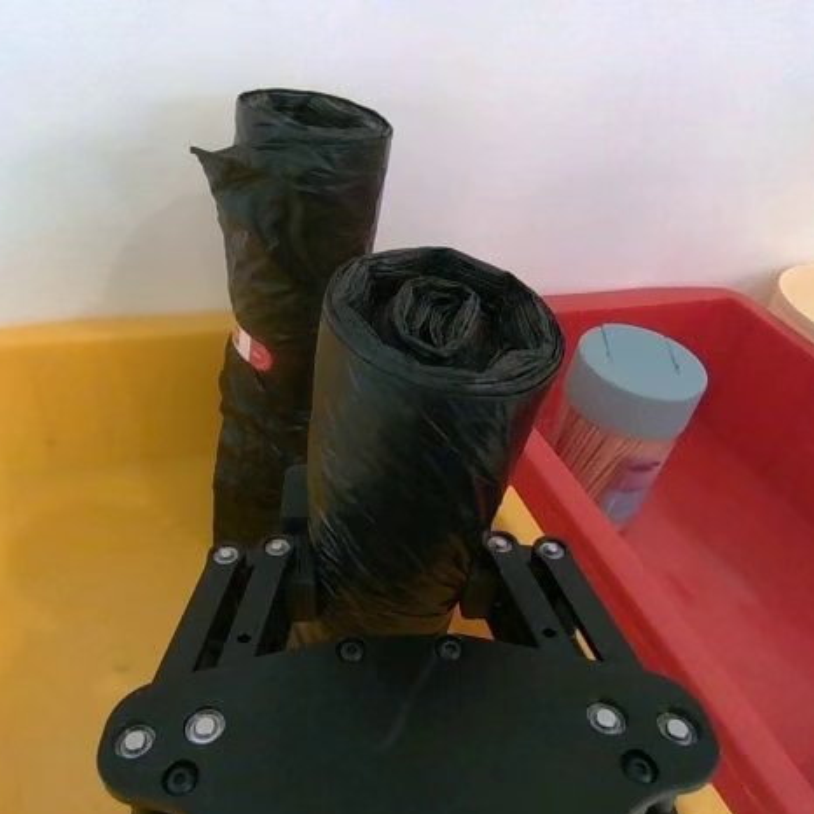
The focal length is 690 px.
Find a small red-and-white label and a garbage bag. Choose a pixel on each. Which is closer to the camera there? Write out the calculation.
Small red-and-white label: at (248, 350), depth ≈ 22.7 cm
Garbage bag: at (414, 421), depth ≈ 11.3 cm
Depths: 11.3 < 22.7
Closer: garbage bag
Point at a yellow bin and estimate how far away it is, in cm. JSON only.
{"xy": [14, 524], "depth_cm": 27.4}
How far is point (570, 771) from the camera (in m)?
0.09
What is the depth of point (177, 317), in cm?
28.1
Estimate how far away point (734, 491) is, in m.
0.34
